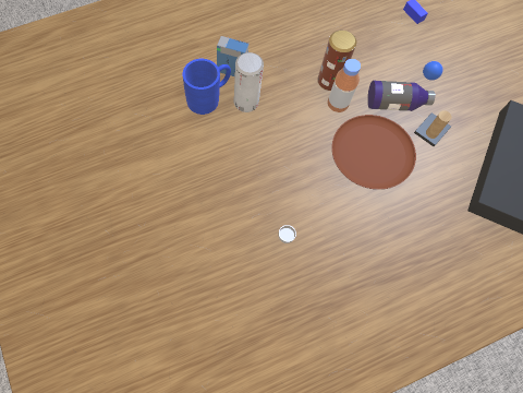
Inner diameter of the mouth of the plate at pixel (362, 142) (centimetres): 16
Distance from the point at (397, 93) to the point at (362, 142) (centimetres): 12
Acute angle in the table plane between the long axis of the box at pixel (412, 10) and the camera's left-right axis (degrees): 57
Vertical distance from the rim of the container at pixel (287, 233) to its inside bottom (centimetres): 1
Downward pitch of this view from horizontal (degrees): 67
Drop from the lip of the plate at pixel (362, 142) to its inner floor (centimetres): 1
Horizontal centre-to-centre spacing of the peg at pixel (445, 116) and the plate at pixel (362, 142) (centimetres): 13
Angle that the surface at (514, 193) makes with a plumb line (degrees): 90
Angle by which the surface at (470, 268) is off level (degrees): 0
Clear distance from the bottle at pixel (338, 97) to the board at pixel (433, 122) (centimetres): 14
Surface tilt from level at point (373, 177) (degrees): 1
